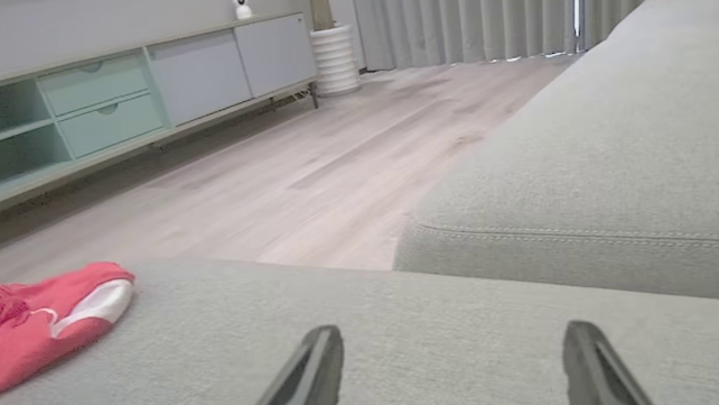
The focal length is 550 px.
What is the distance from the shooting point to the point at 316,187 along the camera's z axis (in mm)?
1861

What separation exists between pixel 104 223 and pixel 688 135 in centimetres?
188.0

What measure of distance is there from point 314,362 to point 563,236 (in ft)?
1.306

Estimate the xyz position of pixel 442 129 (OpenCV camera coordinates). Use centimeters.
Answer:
(33.5, -28.6, 225.6)

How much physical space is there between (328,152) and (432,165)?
0.583 metres

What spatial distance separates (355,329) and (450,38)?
12.276ft

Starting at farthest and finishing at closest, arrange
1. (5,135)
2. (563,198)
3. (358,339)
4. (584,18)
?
(584,18) → (5,135) → (563,198) → (358,339)

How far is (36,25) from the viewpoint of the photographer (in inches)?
95.46

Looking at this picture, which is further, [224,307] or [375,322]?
[224,307]

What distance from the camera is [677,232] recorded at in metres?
0.402

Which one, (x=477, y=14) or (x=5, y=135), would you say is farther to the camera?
(x=477, y=14)

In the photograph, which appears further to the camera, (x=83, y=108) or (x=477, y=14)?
(x=477, y=14)

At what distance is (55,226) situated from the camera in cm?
207.9

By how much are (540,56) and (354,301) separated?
348.7 centimetres

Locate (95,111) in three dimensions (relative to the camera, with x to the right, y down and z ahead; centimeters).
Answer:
(-94.4, -31.4, 224.3)

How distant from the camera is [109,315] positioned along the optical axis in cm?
37.4

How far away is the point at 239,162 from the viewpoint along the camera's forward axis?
7.898 ft

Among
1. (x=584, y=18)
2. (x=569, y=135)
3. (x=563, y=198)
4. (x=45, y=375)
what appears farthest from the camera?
(x=584, y=18)

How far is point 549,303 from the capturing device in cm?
28.8

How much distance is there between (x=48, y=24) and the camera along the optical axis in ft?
8.088

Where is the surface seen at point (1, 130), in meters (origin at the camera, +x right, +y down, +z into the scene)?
(-1.161, -0.221, 2.043)

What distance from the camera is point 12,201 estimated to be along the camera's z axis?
7.506 feet

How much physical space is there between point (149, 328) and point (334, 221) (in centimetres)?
118.3
